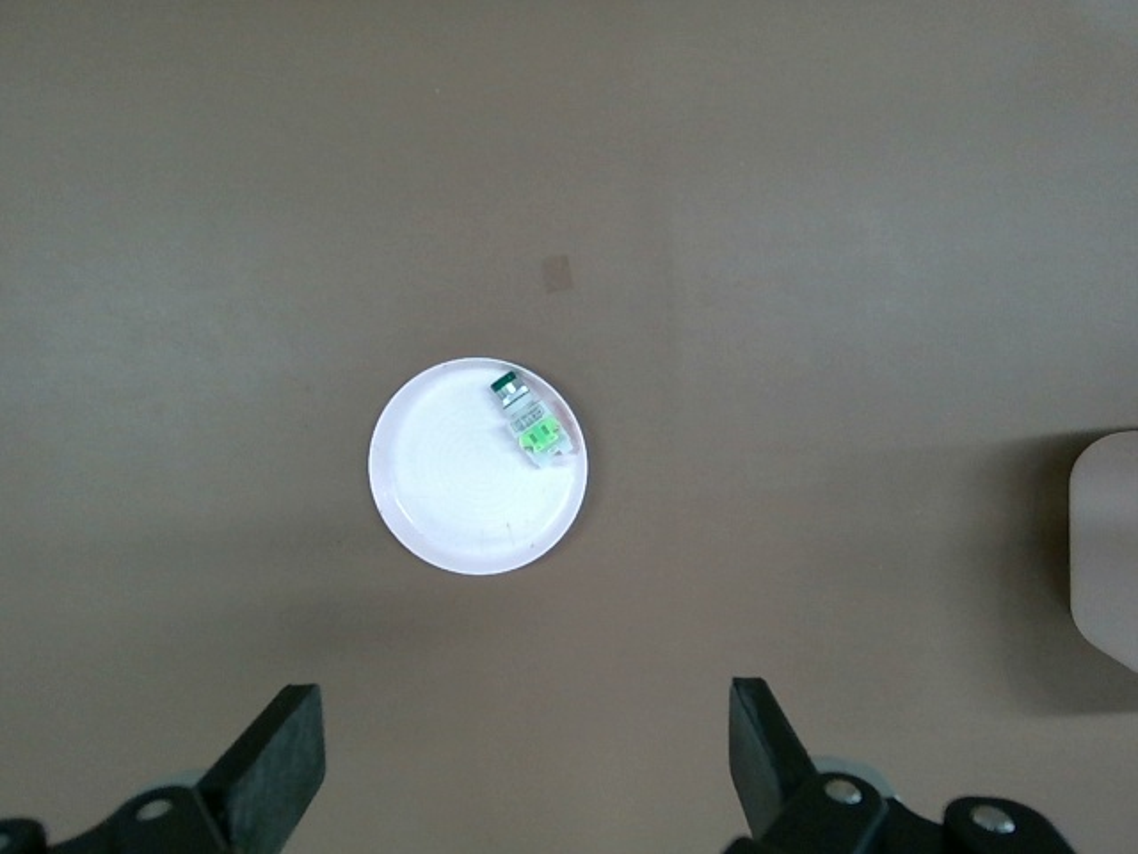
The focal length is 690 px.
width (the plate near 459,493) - 7.3 inches
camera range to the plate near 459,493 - 23.6 inches
